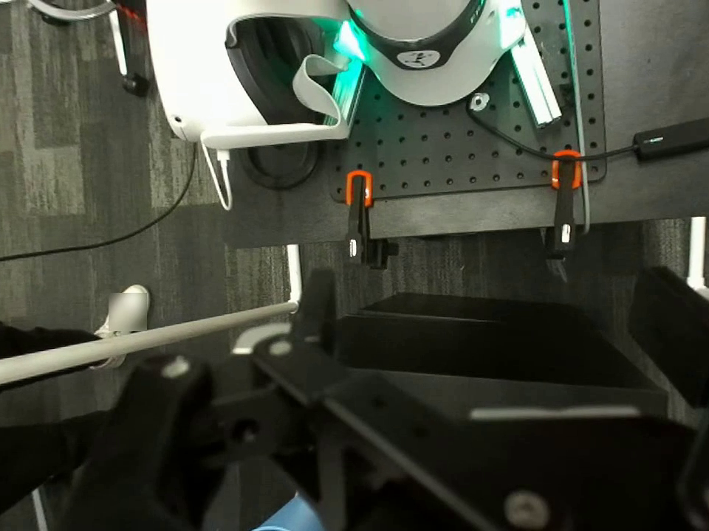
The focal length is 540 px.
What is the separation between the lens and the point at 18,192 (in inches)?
87.94

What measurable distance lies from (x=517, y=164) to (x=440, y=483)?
1.786 ft

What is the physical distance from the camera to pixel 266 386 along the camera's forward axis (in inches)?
4.48

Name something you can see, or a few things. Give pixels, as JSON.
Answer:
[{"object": "cup", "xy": [293, 517]}]

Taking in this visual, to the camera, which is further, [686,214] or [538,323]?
[538,323]

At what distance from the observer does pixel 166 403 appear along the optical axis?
0.316 ft

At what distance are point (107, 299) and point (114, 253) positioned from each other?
0.561 ft

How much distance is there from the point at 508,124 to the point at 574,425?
0.533 m

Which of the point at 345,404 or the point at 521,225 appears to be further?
the point at 521,225

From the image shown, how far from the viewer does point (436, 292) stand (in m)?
1.602

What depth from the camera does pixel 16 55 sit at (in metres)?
2.257

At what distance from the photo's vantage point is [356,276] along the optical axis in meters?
1.688

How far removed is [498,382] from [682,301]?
20.52 inches

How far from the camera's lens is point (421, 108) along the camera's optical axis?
0.608m

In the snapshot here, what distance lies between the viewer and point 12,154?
2249 mm

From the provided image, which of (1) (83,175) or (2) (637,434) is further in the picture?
(1) (83,175)

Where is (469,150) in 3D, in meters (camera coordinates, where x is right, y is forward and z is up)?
(0.127, 0.589, 0.128)

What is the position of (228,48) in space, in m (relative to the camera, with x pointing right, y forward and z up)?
(-0.108, 0.482, 0.189)
